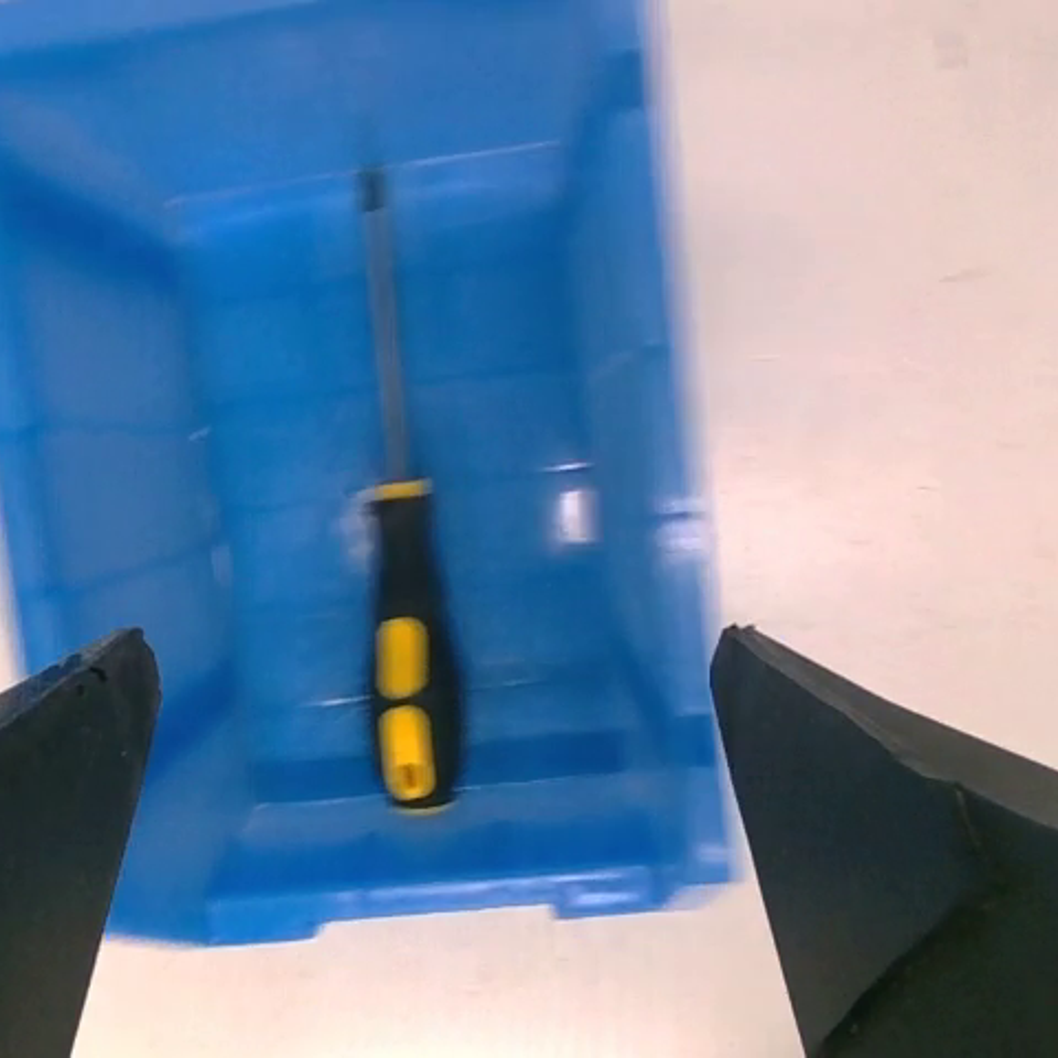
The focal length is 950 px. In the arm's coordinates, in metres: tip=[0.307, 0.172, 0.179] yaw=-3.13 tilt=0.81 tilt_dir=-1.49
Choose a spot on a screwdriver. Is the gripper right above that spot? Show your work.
Screwdriver: at (408, 664)
Going straight down, the gripper lands at: (480, 557)
Gap right in the image ≈ -0.021 m
Gap up in the image ≈ -0.031 m
Image right, in the arm's axes = (cos(yaw), sin(yaw)) = (cos(-3.13), sin(-3.13)) = (-1.000, -0.012)
Image up, in the arm's axes = (-sin(yaw), cos(yaw)) = (0.012, -1.000)
Move = gap right · image right + gap up · image up = -0.021 · (-1.000, -0.012) + (-0.031) · (0.012, -1.000) = (0.021, 0.031) m
New position = tip + move = (0.307, 0.172) + (0.021, 0.031) = (0.328, 0.203) m
Distance to move = √(0.021² + 0.031²) = 0.037 m
Lined up (within 0.02 m)? 0.037 ≥ 0.02, so no
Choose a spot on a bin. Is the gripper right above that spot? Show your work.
Bin: at (84, 483)
Going straight down, the gripper lands at: (480, 557)
Gap right in the image ≈ -0.096 m
Gap up in the image ≈ 0.025 m
Image right, in the arm's axes = (cos(yaw), sin(yaw)) = (cos(-3.13), sin(-3.13)) = (-1.000, -0.012)
Image up, in the arm's axes = (-sin(yaw), cos(yaw)) = (0.012, -1.000)
Move = gap right · image right + gap up · image up = -0.096 · (-1.000, -0.012) + 0.025 · (0.012, -1.000) = (0.096, -0.024) m
New position = tip + move = (0.307, 0.172) + (0.096, -0.024) = (0.403, 0.148) m
Distance to move = √(0.096² + (-0.024)²) = 0.099 m
Lined up (within 0.02 m)? 0.099 ≥ 0.02, so no
